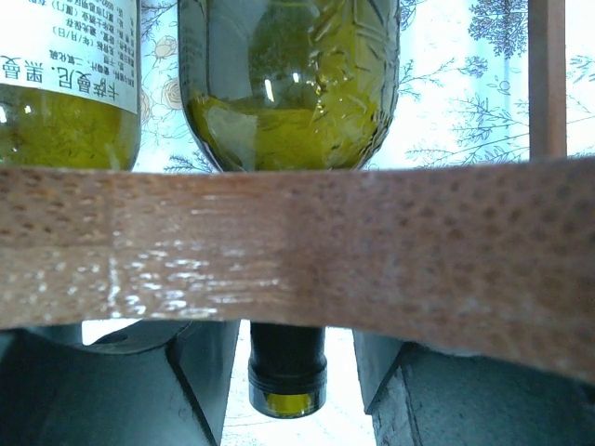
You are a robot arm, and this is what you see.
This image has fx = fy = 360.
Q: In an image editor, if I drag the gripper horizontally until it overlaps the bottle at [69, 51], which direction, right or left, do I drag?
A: left
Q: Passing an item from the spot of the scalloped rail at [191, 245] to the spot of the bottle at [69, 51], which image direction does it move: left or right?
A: left
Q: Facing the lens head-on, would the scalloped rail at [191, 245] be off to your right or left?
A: right
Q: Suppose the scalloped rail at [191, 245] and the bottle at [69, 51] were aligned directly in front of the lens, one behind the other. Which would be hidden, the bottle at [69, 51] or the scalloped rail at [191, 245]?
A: the bottle
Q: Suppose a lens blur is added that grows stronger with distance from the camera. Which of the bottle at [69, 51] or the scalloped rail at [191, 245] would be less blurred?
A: the scalloped rail
